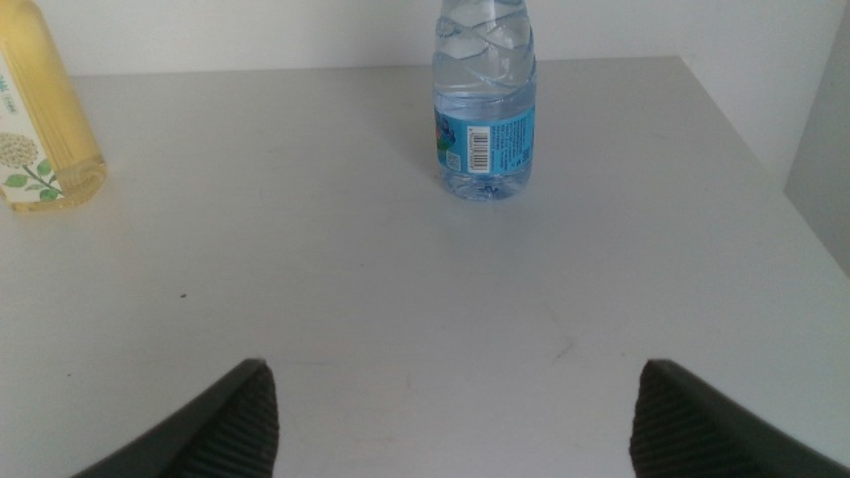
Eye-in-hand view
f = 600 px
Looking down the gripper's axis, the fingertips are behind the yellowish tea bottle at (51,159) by 30.1 cm.
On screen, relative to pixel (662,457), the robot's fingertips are higher.
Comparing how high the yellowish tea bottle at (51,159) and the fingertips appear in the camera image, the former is higher.
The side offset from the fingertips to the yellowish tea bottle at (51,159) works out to 26.2 cm left.
